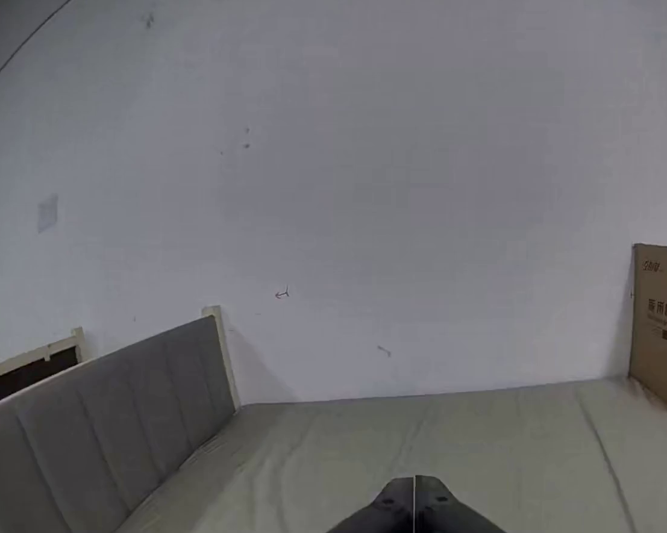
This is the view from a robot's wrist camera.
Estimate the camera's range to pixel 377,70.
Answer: 1.079 m
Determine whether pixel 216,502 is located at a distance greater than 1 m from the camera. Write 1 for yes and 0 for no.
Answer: 0
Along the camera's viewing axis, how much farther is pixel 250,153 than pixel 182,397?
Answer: 0.273 m
